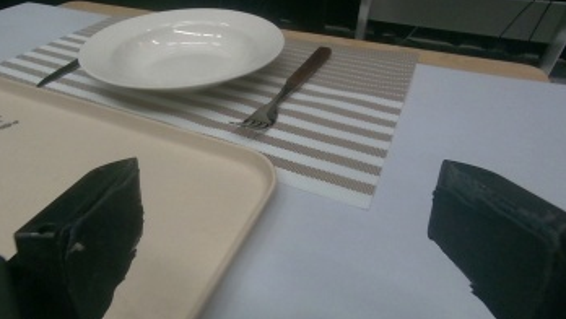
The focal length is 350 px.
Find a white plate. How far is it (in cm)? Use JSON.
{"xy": [174, 49], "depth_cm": 42.4}
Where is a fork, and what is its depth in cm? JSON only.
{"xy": [259, 122], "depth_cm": 31.1}
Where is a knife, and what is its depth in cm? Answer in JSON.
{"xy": [69, 69], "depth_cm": 40.4}
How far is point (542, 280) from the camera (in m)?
0.063
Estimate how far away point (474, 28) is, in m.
1.457
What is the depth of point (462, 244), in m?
0.083
